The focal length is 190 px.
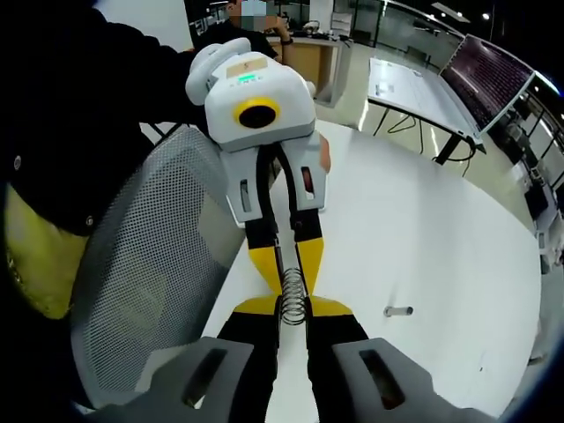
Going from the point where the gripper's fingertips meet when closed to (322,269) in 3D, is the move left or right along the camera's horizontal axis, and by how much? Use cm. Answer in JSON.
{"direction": "right", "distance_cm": 4.4}

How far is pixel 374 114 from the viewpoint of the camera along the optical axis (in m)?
1.735

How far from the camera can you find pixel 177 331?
0.678ft

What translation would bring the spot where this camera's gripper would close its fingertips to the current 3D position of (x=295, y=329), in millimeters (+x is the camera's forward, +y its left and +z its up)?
(94, -4, -92)

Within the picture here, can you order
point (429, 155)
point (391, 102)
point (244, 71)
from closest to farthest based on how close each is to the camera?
point (244, 71) < point (391, 102) < point (429, 155)

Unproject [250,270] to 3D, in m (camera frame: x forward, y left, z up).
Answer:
(0.259, 0.057, -0.080)

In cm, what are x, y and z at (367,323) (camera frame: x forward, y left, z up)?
(21.7, -11.2, -15.5)

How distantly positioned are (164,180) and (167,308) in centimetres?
17.4

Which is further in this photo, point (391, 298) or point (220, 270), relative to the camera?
point (220, 270)

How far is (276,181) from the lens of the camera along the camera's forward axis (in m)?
0.333

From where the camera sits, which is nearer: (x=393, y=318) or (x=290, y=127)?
(x=290, y=127)

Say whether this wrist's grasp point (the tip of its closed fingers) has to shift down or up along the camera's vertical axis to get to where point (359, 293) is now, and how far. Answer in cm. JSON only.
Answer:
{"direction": "down", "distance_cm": 5.2}

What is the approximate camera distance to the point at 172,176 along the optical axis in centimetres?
18.2

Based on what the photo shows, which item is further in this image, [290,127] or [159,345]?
[159,345]

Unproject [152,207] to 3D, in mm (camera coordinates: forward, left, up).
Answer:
(173, 157, 9)

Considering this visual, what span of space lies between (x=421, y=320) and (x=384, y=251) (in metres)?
0.139

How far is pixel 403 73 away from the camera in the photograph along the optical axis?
32.5 cm

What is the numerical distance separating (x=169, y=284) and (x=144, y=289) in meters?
0.040

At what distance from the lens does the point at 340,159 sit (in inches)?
14.08

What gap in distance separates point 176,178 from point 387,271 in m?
0.319

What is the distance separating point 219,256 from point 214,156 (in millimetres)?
149

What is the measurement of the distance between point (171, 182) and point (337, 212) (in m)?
0.248

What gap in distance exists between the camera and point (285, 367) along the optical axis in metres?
0.191

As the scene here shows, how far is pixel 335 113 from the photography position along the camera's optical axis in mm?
1694

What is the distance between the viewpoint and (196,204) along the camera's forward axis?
8.67 inches

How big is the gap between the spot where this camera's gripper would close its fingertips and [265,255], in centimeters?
4.1

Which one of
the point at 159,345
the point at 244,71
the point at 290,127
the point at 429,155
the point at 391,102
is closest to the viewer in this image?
the point at 244,71
